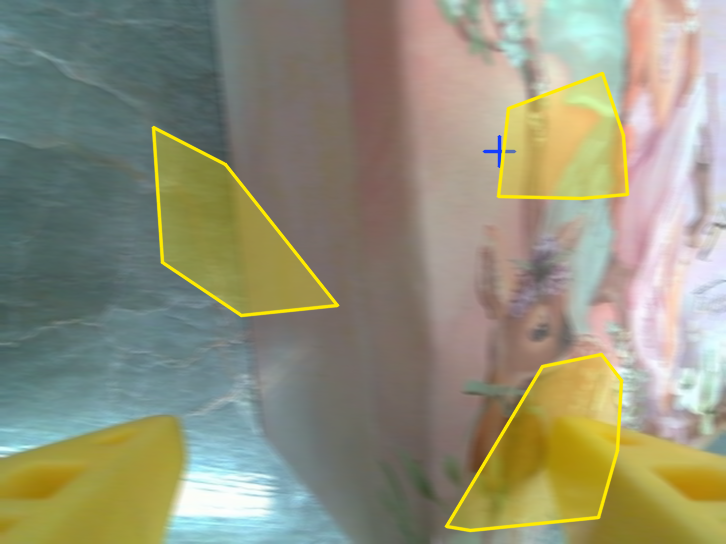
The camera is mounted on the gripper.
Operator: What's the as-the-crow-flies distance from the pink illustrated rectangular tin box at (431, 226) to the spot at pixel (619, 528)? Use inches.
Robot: around 2.2 in
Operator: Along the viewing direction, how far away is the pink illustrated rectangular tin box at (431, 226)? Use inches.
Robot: around 2.5 in
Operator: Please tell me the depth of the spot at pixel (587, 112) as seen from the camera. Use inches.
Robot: around 3.3 in
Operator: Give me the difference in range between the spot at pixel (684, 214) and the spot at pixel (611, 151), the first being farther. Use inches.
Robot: around 1.0 in
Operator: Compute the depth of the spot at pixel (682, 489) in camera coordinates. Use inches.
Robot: around 2.8 in
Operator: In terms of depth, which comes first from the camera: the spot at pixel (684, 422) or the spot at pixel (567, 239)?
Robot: the spot at pixel (567, 239)
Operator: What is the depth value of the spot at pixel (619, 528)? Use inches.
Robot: around 2.7 in
